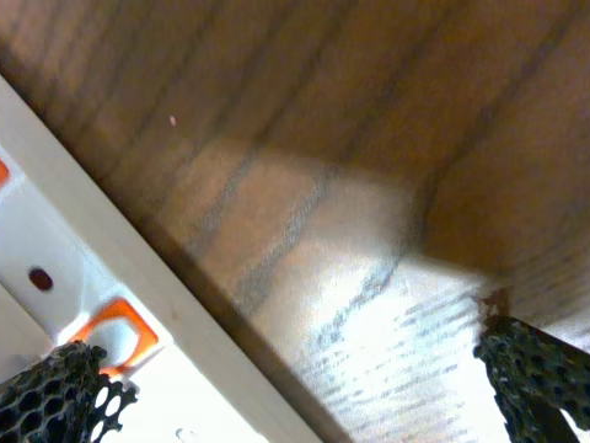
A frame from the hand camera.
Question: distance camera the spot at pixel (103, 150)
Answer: 10.5 centimeters

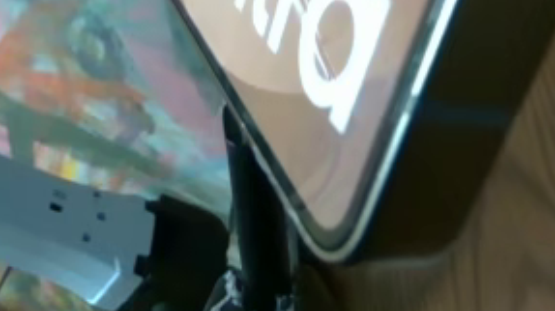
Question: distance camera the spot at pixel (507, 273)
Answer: 40.8 centimeters

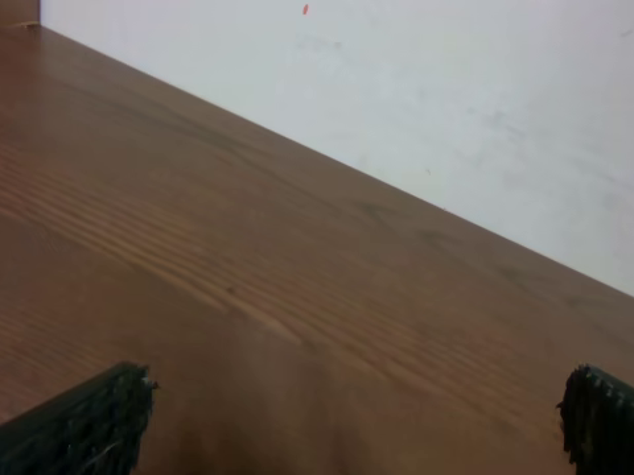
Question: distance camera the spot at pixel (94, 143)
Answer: 44.6 centimeters

